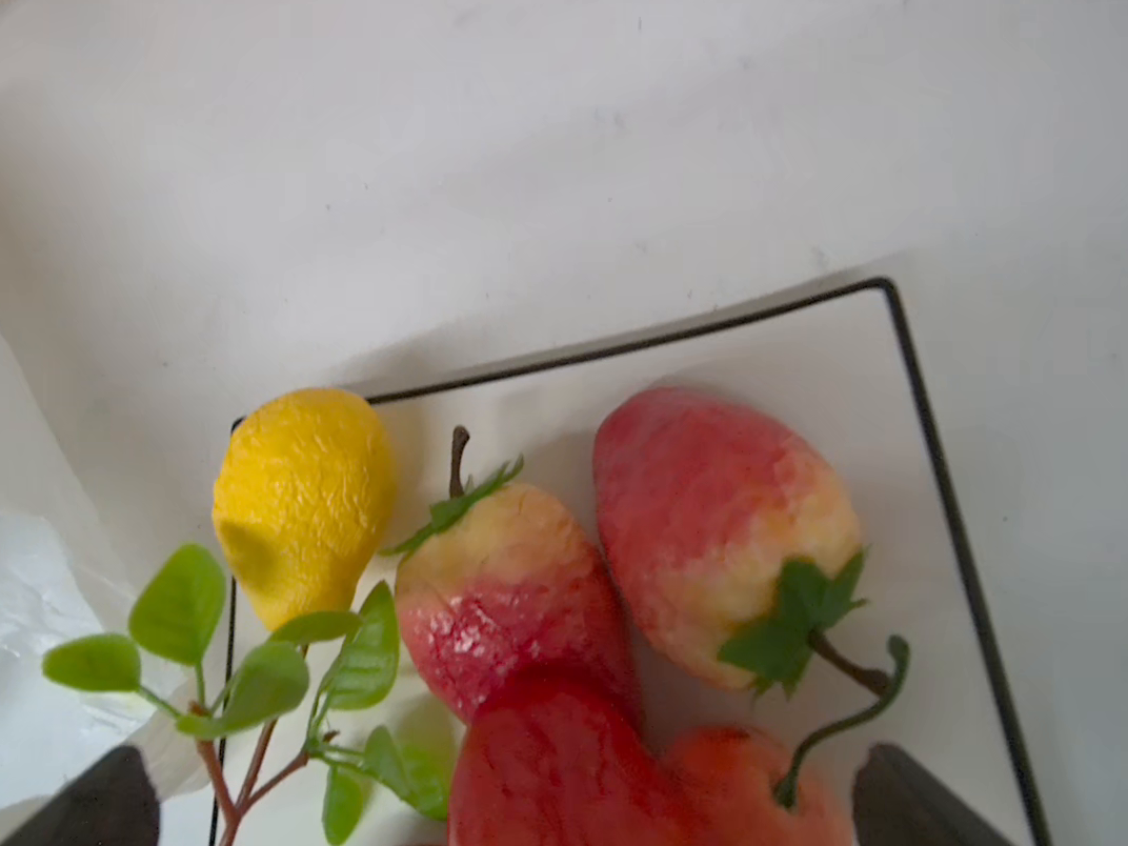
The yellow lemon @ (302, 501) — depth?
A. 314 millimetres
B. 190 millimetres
B.
